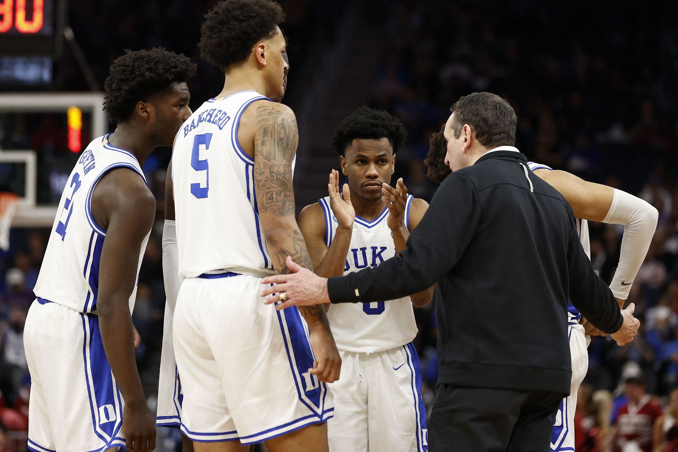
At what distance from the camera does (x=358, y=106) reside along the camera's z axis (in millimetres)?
31327

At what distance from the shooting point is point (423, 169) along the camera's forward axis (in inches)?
1075

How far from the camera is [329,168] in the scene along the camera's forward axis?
29.6 m

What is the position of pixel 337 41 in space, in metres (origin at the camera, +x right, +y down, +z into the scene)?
(-0.02, -3.84, 34.56)

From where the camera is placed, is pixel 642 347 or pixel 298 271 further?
pixel 642 347

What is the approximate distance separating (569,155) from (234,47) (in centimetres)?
2127

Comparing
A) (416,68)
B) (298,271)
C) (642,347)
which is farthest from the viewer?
(416,68)

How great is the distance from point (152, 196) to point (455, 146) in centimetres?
145

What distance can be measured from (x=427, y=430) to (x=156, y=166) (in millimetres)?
20787

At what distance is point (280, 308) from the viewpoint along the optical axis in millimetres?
6687

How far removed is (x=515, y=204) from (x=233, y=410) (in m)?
1.45

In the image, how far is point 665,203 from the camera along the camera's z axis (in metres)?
24.9

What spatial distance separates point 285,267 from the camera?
6.70m

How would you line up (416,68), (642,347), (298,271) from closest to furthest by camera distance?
(298,271) < (642,347) < (416,68)

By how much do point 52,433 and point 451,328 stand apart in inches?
78.5

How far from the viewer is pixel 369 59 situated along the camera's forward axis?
34686 millimetres

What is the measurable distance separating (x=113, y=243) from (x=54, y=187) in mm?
9721

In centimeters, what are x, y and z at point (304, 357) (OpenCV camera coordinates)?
(-14, 54, 685)

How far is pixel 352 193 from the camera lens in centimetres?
995

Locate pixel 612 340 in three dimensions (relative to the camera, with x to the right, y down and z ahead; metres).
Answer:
(3.51, 1.47, 21.28)

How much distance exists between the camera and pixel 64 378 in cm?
755

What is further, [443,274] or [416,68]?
[416,68]
